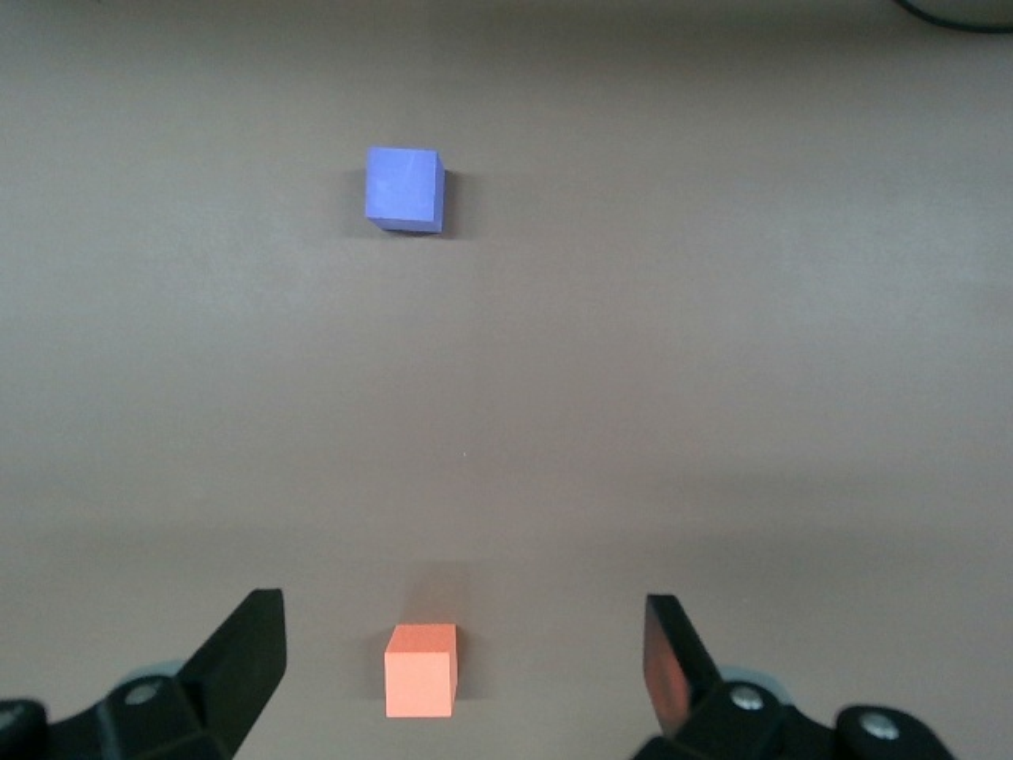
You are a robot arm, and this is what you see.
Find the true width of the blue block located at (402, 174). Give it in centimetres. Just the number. 6.8
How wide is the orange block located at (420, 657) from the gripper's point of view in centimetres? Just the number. 6.6
